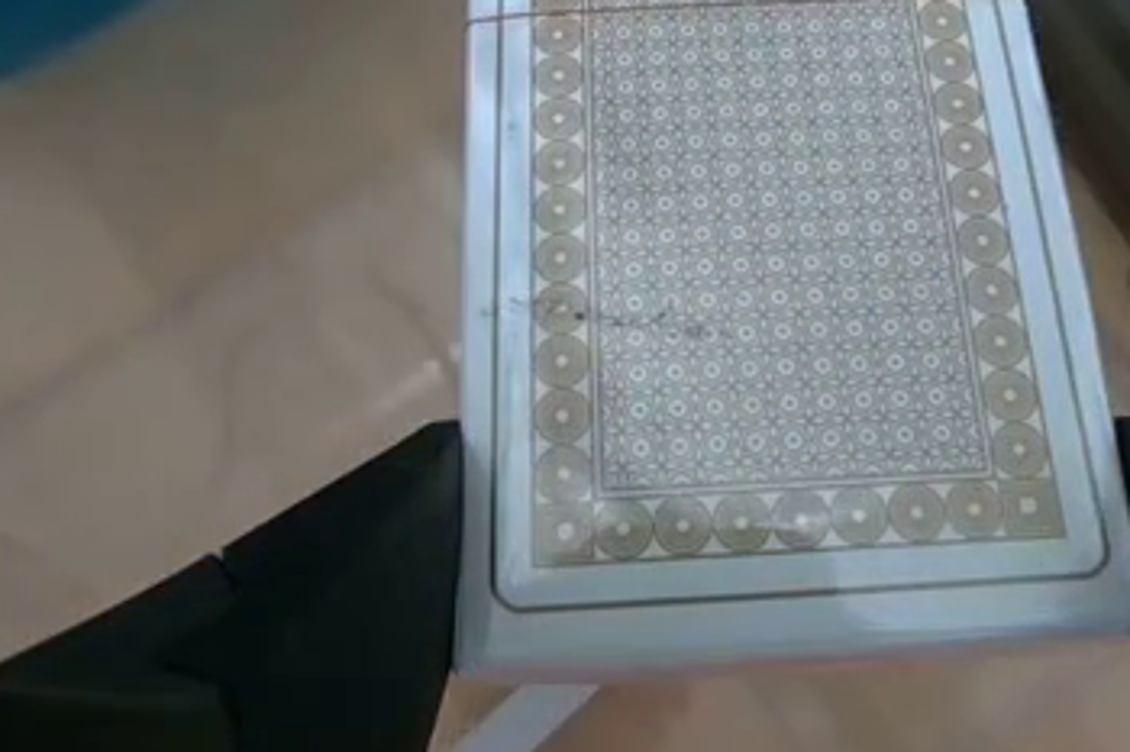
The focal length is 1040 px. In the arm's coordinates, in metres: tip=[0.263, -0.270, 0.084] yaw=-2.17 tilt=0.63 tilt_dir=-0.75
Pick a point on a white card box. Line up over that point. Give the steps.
White card box: at (760, 250)
Spot straight below the gripper: (786, 459)
Error right in the picture ≈ -0.003 m
Error up in the picture ≈ 0.021 m
Picture right, in the arm's axes = (cos(yaw), sin(yaw)) = (cos(-2.17), sin(-2.17)) = (-0.564, -0.826)
Picture up, in the arm's axes = (-sin(yaw), cos(yaw)) = (0.826, -0.564)
Move = error right × picture right + error up × picture up = -0.003 × (-0.564, -0.826) + 0.021 × (0.826, -0.564) = (0.019, -0.009) m
Goal = tip + move = (0.263, -0.270) + (0.019, -0.009) = (0.282, -0.279) m
Length of the move = √(0.019² + (-0.009)²) = 0.021 m
Lined up before moving (within 0.02 m)? 0.021 ≥ 0.02, so no
